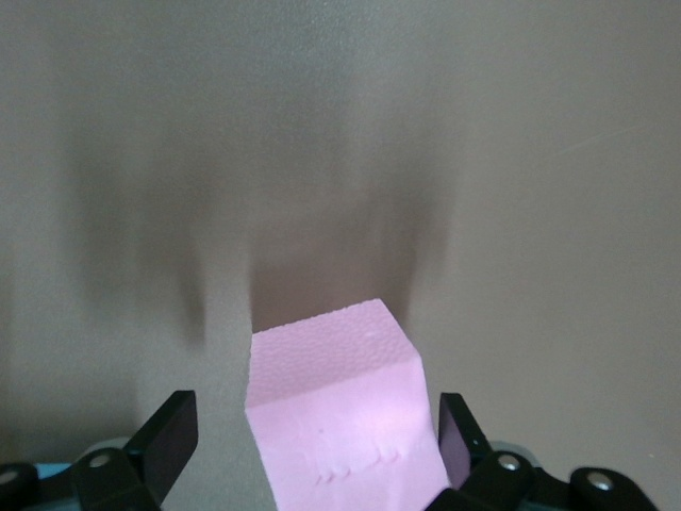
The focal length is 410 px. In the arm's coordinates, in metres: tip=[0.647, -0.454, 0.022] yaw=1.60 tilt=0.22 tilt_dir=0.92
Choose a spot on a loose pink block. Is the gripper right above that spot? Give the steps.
Loose pink block: pixel (335, 415)
Spot straight below the gripper: (318, 416)
Error right in the picture: about 0.003 m
Error up in the picture: about 0.019 m
Picture right, in the arm's axes = (cos(yaw), sin(yaw)) = (cos(1.60), sin(1.60)) = (-0.029, 1.000)
Picture up, in the arm's axes = (-sin(yaw), cos(yaw)) = (-1.000, -0.029)
Move = error right * picture right + error up * picture up = 0.003 * (-0.029, 1.000) + 0.019 * (-1.000, -0.029) = (-0.019, 0.002) m
Target = tip + move = (0.647, -0.454) + (-0.019, 0.002) = (0.628, -0.452) m
Length of the move = sqrt((-0.019)^2 + 0.002^2) = 0.019 m
Lined up (within 0.02 m)? 0.019 < 0.02, so yes
